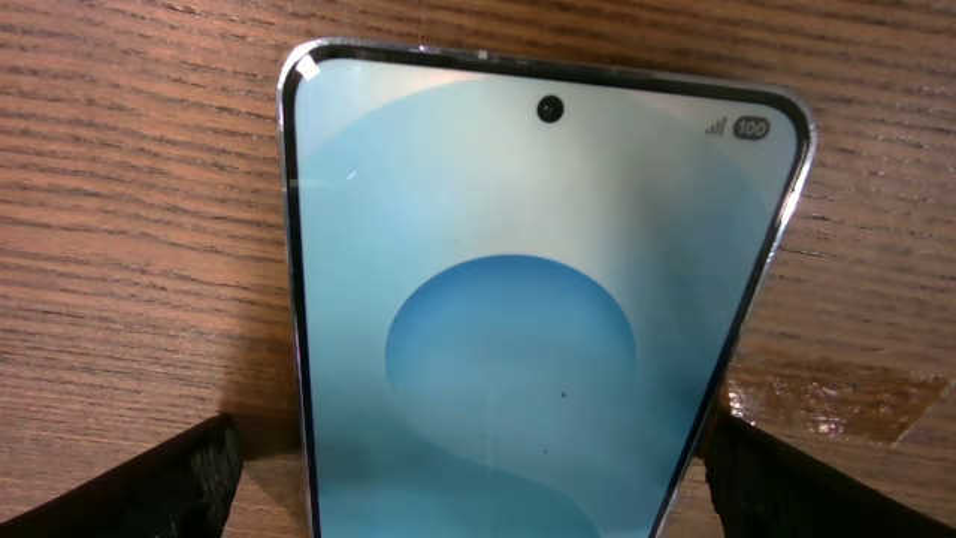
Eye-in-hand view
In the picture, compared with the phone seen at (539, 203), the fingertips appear lower.
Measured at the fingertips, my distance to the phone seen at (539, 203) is 5.1 cm.
